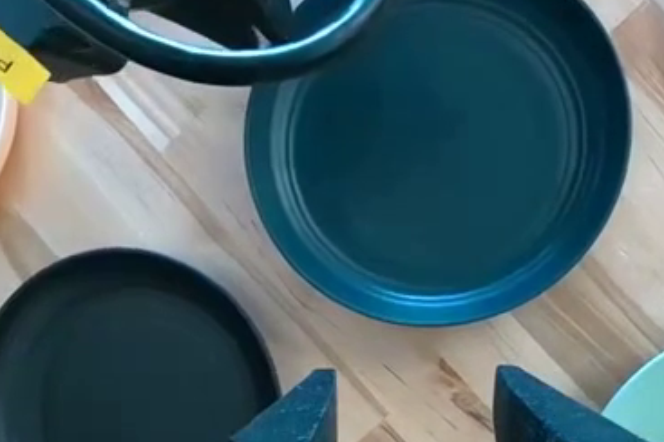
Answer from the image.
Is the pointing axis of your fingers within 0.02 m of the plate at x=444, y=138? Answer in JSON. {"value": false}
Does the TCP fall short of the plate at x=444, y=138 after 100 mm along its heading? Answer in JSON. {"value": true}
